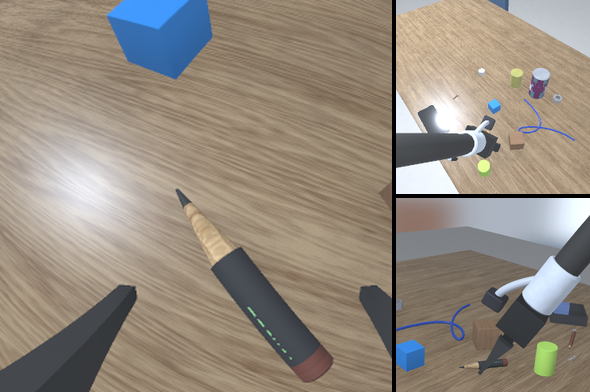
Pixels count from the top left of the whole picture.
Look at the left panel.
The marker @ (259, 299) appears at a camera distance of 10 cm.
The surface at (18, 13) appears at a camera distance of 22 cm.
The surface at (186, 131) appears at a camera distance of 14 cm.
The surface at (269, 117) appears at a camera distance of 13 cm.
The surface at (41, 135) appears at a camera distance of 16 cm.
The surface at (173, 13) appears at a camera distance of 12 cm.
